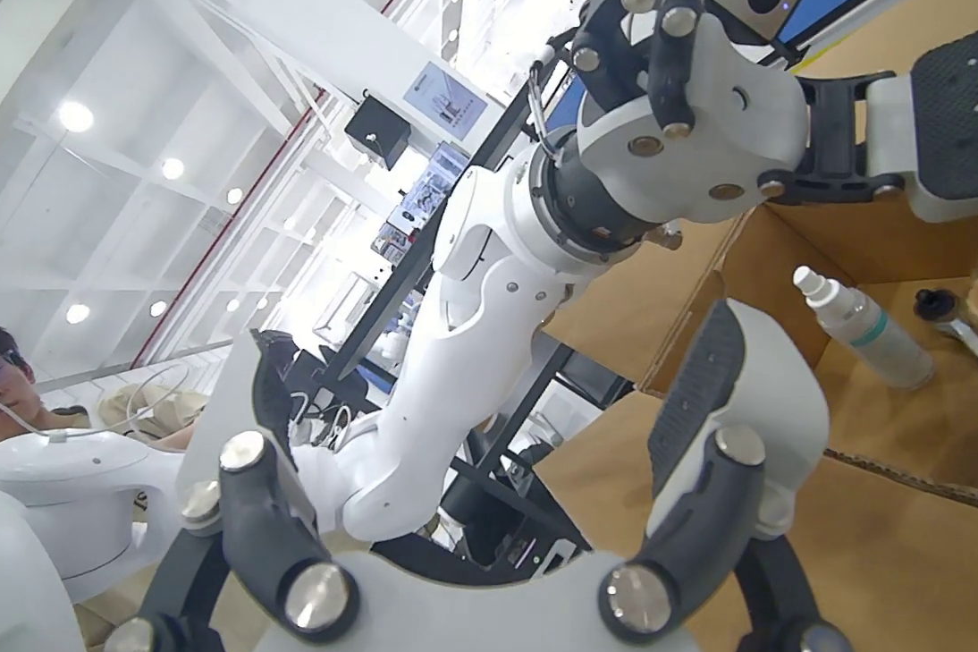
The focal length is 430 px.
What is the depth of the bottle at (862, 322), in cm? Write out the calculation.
Real size ≈ 3.9 cm
Opposite edges: (843, 345), (879, 305)
Apparent size = √((879 − 843)² + (345 − 305)²) = 54 px
Distance from the camera = focal length × real size ÷ apparent size = 430 × 3.9 ÷ 54 = 31.1 cm
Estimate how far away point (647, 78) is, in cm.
12.0
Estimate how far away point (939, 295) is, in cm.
32.7
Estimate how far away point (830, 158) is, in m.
0.140
